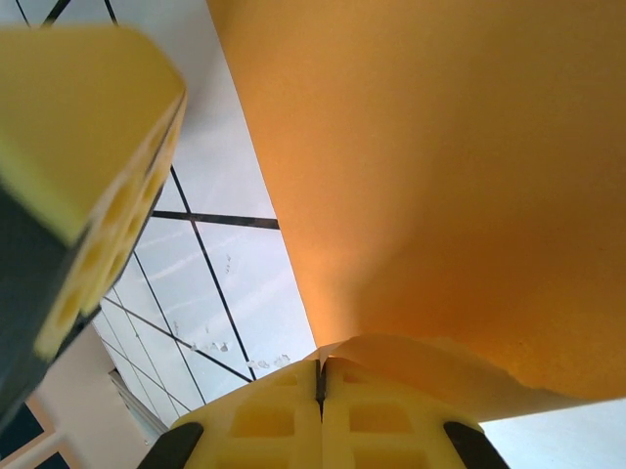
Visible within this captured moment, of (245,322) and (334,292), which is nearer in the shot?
(334,292)

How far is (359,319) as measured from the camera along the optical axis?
12.2cm

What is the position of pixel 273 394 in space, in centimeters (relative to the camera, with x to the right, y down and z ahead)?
(-0.7, 2.9, 7.3)

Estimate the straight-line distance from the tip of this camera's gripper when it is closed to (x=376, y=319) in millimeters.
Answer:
31

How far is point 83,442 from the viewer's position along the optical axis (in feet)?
2.090

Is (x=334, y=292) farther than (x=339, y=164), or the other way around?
(x=334, y=292)

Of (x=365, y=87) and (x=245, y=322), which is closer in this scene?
(x=365, y=87)

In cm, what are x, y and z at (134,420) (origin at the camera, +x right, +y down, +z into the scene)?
(-32.1, 32.8, 69.0)

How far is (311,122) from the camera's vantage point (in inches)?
3.99

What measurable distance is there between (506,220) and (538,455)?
66 mm

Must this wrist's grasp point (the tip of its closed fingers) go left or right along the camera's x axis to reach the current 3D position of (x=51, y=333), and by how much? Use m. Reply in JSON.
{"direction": "left", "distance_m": 0.050}

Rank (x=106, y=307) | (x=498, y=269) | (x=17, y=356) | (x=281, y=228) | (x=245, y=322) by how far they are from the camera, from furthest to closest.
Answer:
(x=106, y=307) → (x=245, y=322) → (x=281, y=228) → (x=498, y=269) → (x=17, y=356)

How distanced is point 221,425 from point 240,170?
0.293 ft

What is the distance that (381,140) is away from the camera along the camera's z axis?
89mm

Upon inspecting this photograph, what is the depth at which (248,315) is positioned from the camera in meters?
0.179

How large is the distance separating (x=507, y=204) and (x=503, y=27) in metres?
0.032

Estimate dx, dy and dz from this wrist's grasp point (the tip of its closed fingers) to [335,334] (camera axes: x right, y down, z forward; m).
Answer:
(0.006, -0.001, 0.043)

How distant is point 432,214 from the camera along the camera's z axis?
0.088 meters

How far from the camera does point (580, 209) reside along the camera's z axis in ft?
0.222

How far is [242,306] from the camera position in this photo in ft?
0.590

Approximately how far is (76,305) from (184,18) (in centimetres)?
9.1

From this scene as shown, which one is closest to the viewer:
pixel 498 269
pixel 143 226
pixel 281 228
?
pixel 498 269

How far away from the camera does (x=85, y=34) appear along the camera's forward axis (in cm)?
6.5

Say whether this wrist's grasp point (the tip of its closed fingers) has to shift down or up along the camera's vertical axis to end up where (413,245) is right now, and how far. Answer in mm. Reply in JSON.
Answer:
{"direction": "up", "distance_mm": 33}

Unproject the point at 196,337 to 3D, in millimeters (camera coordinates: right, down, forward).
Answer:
(-75, 63, 247)

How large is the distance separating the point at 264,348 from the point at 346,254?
90 mm

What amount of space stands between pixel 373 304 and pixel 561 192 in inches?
2.38
